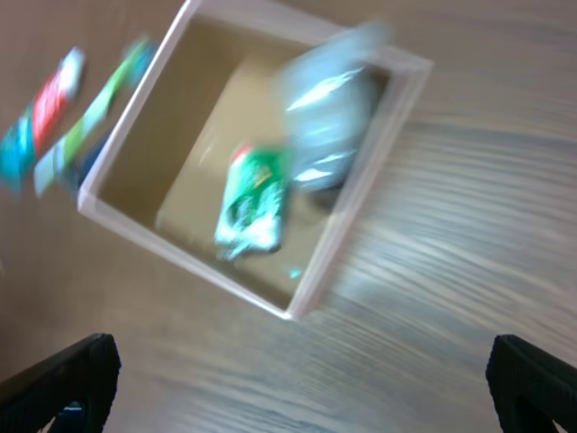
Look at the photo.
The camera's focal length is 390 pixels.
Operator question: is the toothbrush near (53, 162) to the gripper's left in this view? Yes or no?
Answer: Yes
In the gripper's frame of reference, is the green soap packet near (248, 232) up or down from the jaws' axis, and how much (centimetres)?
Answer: Move 8.1cm down.
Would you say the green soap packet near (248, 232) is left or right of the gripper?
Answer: My answer: left.
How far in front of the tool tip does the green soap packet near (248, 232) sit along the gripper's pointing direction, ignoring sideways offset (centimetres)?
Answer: Around 22.6cm forward.
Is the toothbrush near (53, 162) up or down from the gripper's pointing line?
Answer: Move down.
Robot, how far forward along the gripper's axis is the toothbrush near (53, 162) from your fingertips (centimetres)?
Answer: 34.1cm from the fingertips.
